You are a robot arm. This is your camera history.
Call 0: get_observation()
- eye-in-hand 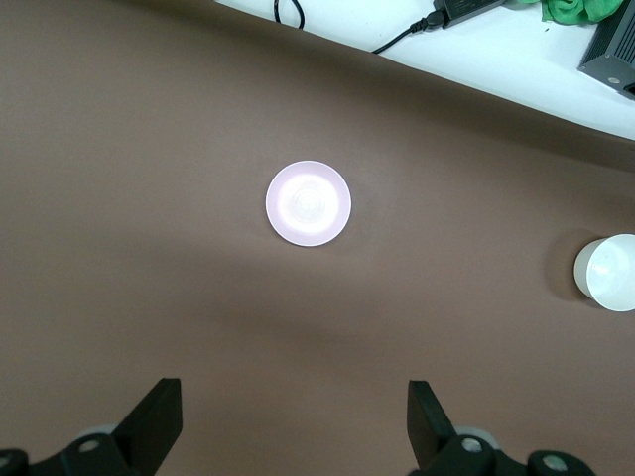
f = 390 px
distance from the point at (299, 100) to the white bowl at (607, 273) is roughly 55 cm
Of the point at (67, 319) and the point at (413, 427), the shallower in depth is the point at (413, 427).
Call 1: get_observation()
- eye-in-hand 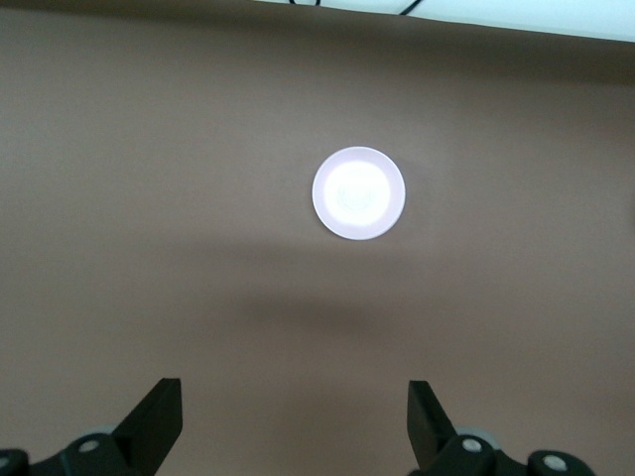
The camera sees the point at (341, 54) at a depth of 52 cm.
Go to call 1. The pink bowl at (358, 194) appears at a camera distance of 54 cm.
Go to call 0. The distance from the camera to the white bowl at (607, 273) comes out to 60 cm.
